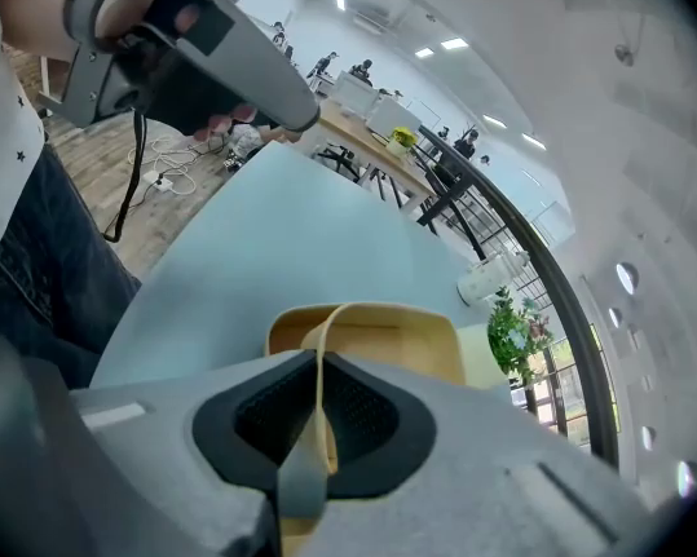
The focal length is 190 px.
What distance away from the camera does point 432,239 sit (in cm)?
60.5

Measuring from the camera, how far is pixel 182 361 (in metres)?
0.14

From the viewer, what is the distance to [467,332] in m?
0.36

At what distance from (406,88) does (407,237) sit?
17.053ft

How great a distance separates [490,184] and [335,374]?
118.6cm

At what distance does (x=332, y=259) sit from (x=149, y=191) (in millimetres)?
1355

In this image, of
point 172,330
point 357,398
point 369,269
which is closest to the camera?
point 357,398

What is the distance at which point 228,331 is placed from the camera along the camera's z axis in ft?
0.59

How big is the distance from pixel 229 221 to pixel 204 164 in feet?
4.87

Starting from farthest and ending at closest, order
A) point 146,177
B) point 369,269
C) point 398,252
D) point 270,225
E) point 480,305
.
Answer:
1. point 146,177
2. point 480,305
3. point 398,252
4. point 369,269
5. point 270,225

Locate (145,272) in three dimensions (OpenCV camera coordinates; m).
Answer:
(-0.959, 0.002, 0.644)

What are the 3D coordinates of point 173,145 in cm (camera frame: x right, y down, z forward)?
(-138.9, -104.5, 96.9)

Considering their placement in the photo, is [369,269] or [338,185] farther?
[338,185]

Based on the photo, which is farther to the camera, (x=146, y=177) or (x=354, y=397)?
(x=146, y=177)

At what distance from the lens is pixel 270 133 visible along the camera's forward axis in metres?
1.09

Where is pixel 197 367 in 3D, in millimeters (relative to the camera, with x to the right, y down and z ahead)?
(-139, 90, 147)

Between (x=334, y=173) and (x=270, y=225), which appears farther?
(x=334, y=173)

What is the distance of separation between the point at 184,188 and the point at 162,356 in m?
1.37

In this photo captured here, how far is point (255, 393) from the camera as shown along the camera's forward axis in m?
0.07

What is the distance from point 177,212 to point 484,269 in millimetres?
1454

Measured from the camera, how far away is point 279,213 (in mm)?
295

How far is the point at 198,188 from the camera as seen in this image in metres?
0.99

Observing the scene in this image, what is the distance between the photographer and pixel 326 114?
31.08 inches
